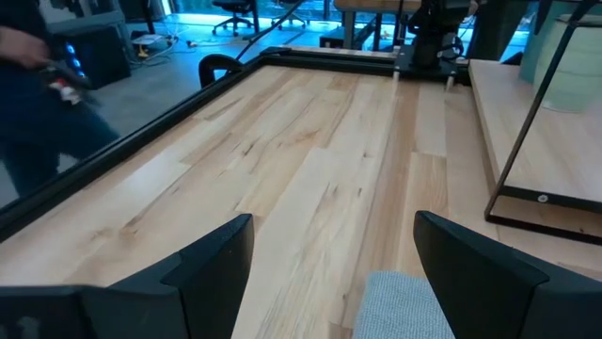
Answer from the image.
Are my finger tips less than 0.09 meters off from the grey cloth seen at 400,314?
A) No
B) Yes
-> A)
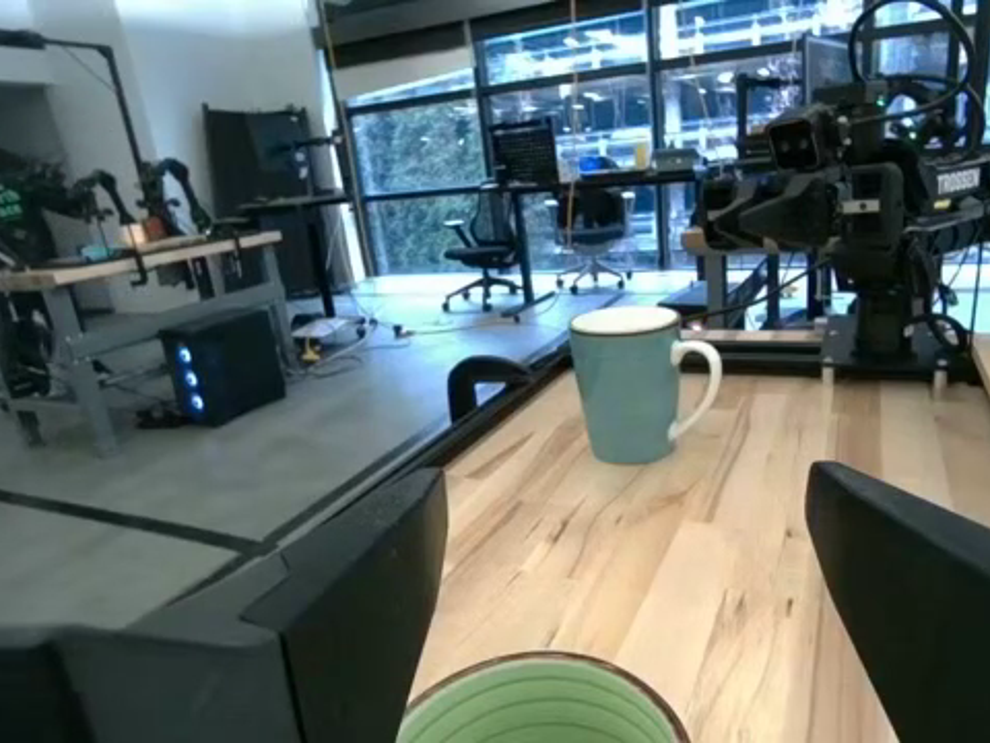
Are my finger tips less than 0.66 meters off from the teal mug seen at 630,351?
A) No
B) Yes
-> B)
